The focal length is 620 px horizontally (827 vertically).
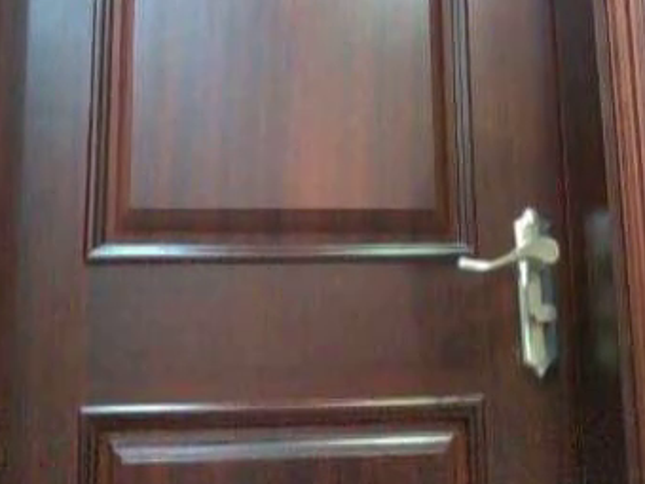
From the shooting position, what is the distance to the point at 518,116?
2.505 feet

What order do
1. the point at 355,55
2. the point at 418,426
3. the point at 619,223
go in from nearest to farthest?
the point at 619,223 → the point at 418,426 → the point at 355,55

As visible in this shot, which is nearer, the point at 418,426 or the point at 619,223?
the point at 619,223

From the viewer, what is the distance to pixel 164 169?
72.8 centimetres

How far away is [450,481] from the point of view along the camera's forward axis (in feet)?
2.230

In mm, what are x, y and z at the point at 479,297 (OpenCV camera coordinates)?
(187, 50, 719)

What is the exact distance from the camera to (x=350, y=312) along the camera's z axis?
0.708 meters

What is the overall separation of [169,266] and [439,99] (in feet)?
1.164

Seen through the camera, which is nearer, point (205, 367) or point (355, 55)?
point (205, 367)

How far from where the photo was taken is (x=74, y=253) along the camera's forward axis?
0.704 m

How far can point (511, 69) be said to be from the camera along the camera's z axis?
77.5 centimetres

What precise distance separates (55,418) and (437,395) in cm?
42.3

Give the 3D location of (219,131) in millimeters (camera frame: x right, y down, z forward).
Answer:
(-119, -94, 740)

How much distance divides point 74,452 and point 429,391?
1.297 feet

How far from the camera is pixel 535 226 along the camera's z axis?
2.381 ft

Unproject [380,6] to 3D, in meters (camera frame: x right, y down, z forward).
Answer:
(0.074, -0.216, 0.783)

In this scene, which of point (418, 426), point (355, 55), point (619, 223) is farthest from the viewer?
point (355, 55)

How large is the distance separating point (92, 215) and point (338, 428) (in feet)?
1.089

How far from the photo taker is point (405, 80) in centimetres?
76.5

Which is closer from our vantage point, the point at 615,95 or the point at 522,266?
the point at 615,95

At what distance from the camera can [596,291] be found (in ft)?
2.185

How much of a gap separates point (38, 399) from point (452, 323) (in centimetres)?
46.6

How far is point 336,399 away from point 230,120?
0.903 feet
